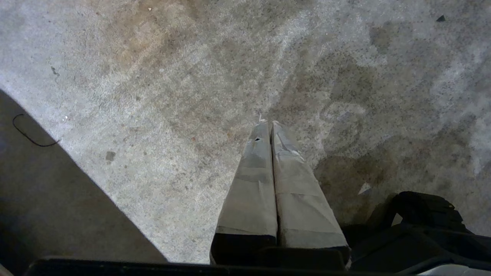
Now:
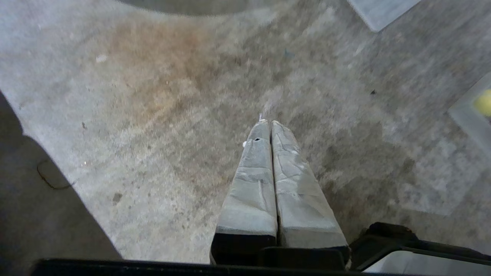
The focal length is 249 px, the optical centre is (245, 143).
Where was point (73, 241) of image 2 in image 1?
[73, 199]
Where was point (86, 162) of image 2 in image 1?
[67, 116]
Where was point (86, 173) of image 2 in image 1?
[70, 129]
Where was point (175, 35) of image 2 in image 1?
out of view
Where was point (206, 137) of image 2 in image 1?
[206, 85]
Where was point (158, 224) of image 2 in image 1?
[158, 184]
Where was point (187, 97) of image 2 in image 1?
[179, 31]
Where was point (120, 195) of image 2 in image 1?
[113, 154]
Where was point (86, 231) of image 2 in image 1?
[83, 189]
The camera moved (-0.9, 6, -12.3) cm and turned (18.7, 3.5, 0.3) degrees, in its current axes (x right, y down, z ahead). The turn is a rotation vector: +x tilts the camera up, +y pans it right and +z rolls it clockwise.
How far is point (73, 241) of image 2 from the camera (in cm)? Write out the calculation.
Same point in image 1: (73, 199)
Lens distortion: small
Without the rotation = (73, 199) rotated by (-18.7, -3.5, -0.3) degrees = (22, 302)
Shift in y = 302 − 241 = 61 px
Pixels from centre = 302 − 143 = 159 px
Depth = (focal length × move down − pixels from centre × move ahead) ÷ shift = (249 × 6 − 159 × (-12.3)) ÷ 61 = (1494 − (-1955.7)) ÷ 61 = 3449.7 ÷ 61 = 56.6 cm
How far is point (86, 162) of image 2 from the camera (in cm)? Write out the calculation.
Same point in image 1: (67, 116)
Lens distortion: small
Without the rotation = (67, 116) rotated by (-18.7, -3.5, -0.3) degrees = (39, 200)
Shift in x = 39 − 86 = -47 px
Pixels from centre = 39 − 245 = -206 px
Depth = (focal length × move right − pixels from centre × move ahead) ÷ shift = (249 × (-0.9) − (-206) × (-12.3)) ÷ (-47) = (-224.1 − 2533.8) ÷ (-47) = -2757.9 ÷ (-47) = 58.7 cm
